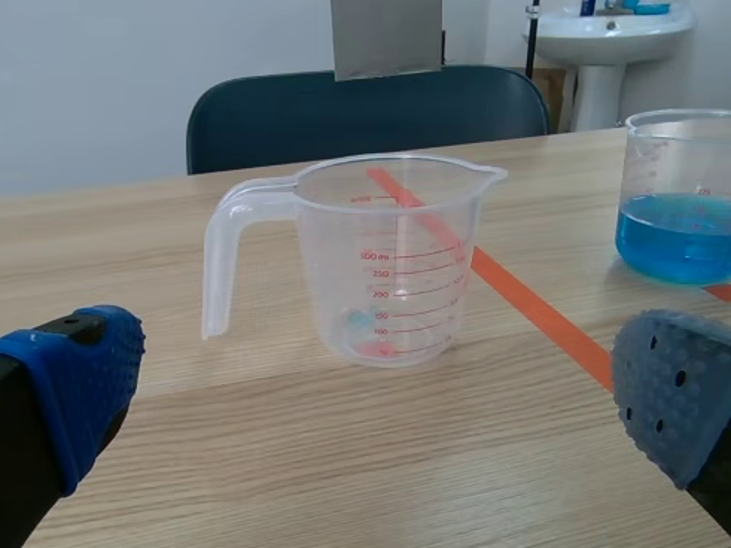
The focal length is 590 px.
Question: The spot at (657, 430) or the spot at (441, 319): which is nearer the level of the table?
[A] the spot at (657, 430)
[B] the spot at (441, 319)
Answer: [B] the spot at (441, 319)

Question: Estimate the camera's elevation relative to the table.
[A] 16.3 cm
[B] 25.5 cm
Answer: [A] 16.3 cm

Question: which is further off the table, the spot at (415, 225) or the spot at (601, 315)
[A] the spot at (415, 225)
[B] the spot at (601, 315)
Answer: [A] the spot at (415, 225)

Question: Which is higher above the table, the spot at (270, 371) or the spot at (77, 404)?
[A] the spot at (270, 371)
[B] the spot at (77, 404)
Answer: [B] the spot at (77, 404)

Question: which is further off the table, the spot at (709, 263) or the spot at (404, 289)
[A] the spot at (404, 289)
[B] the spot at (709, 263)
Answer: [A] the spot at (404, 289)

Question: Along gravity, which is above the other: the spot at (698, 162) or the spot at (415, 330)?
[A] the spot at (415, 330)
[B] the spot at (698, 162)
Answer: [B] the spot at (698, 162)

